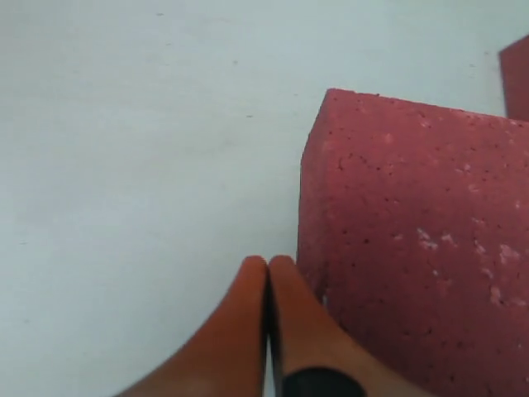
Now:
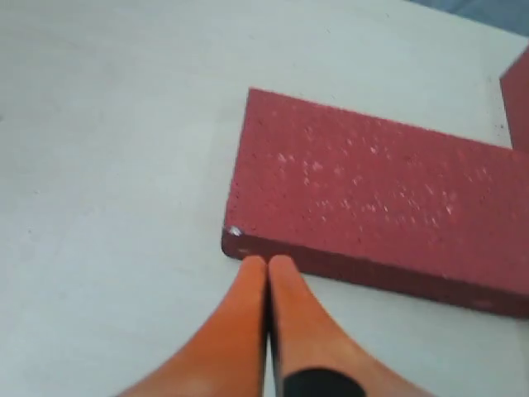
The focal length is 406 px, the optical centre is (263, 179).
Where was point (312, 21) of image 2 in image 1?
out of view
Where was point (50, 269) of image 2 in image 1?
out of view
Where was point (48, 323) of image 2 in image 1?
out of view
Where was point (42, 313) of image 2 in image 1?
out of view
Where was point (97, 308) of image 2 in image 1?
out of view
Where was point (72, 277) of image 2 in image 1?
out of view
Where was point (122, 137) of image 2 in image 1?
out of view
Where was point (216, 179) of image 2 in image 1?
[117, 288]
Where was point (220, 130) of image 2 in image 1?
[111, 192]
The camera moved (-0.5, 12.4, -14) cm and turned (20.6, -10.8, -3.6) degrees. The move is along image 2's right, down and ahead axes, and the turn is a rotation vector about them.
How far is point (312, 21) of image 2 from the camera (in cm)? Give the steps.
In image 1: out of view, so can't triangulate
Depth by eye ≈ 45.1 cm
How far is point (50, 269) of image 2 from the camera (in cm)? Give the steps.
In image 1: out of view, so can't triangulate
Depth by eye ≈ 27.1 cm
